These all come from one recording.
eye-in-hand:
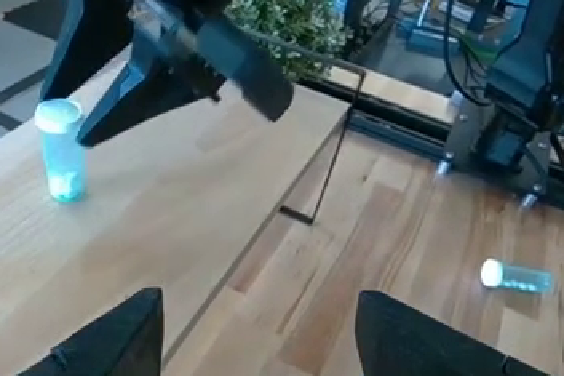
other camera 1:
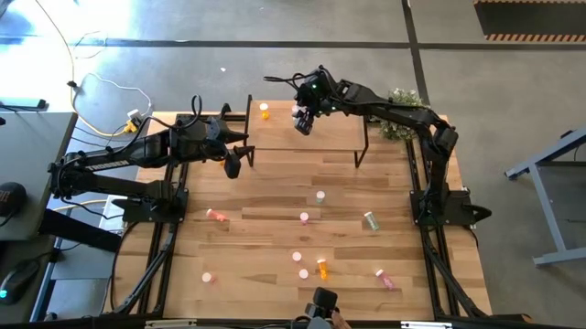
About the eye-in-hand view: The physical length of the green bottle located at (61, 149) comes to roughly 7 centimeters.
